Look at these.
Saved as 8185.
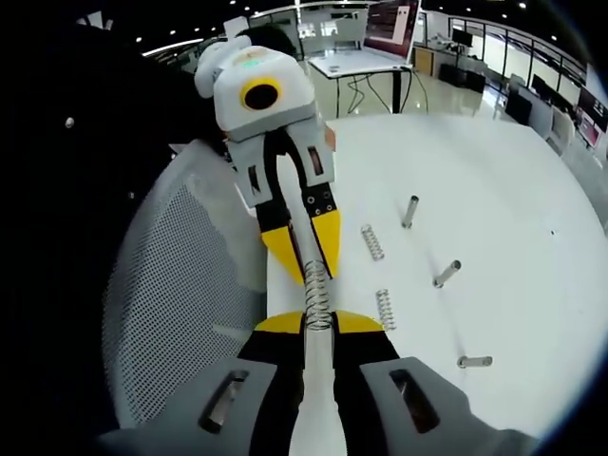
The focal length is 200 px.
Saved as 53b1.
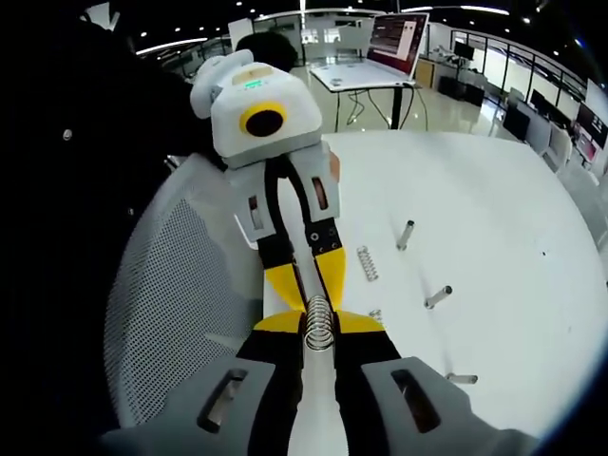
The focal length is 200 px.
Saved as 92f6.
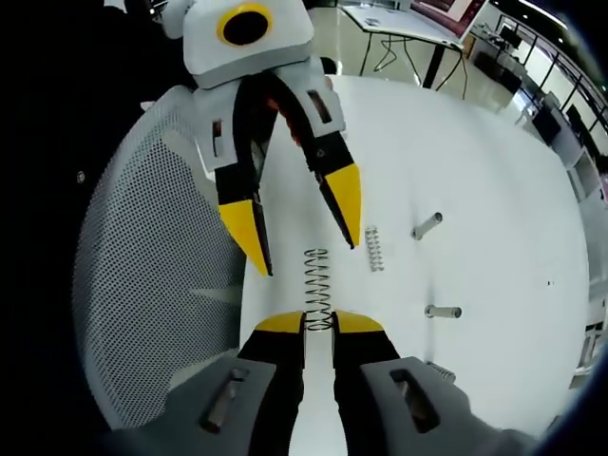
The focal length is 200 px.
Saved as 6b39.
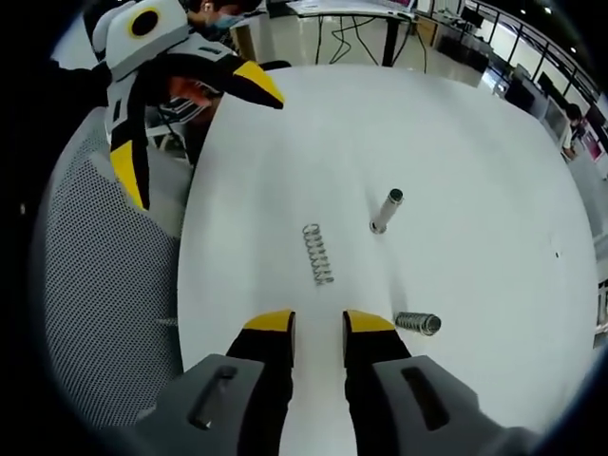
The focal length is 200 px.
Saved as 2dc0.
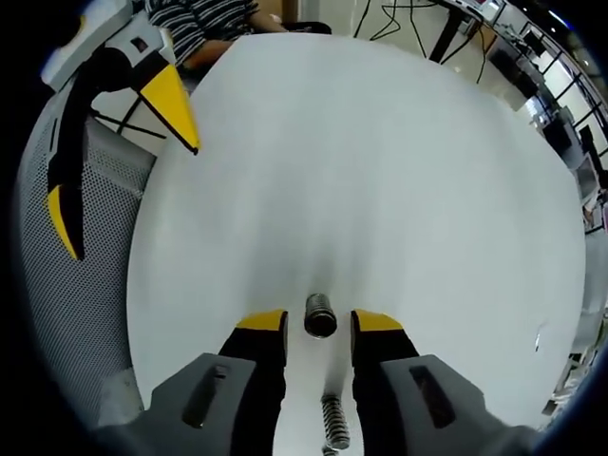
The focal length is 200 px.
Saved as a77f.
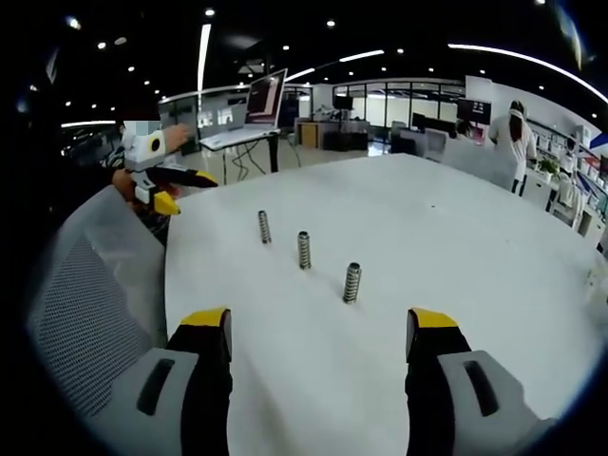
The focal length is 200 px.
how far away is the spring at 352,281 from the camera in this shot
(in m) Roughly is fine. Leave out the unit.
0.21
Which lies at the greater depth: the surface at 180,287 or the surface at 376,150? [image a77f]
surface at 376,150
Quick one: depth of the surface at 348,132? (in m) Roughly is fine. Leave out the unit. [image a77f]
4.46
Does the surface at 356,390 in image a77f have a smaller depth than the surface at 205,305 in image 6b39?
Yes
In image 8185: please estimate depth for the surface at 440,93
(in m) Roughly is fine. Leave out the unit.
2.40
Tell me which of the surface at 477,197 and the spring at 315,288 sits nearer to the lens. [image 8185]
spring at 315,288
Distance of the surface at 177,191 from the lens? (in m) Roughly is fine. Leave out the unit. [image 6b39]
0.21
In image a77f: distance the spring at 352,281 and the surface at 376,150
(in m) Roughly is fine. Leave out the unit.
4.55
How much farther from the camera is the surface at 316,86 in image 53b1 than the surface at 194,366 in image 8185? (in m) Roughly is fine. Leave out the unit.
2.63
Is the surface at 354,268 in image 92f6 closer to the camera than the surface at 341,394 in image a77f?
No
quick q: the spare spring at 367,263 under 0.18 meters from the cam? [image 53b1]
No
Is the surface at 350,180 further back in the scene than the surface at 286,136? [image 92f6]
No
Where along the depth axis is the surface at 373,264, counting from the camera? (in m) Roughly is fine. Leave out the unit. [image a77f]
0.29
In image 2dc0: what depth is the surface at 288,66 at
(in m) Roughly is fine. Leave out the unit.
0.20
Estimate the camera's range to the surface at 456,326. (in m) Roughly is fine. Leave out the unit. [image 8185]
0.18
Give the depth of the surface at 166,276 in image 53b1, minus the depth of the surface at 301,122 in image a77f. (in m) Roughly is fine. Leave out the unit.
-4.49
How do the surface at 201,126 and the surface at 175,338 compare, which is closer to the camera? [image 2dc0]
surface at 175,338
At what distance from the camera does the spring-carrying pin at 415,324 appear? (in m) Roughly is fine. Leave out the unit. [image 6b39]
0.12
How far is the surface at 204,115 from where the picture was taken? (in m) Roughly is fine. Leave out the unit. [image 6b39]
0.50
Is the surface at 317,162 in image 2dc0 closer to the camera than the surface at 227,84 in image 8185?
No
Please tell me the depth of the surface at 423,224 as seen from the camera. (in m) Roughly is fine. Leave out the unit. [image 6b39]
0.18
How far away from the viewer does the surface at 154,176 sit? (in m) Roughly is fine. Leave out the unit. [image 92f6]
0.15
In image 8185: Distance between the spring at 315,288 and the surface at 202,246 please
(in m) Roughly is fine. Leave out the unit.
0.17
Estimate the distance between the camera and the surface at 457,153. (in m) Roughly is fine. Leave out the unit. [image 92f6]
0.28
